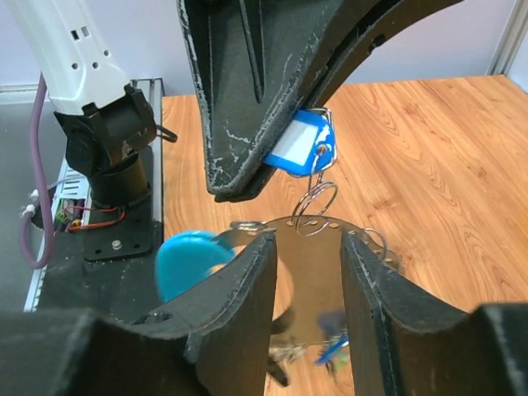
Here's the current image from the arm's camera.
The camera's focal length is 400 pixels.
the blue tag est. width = 2.0cm.
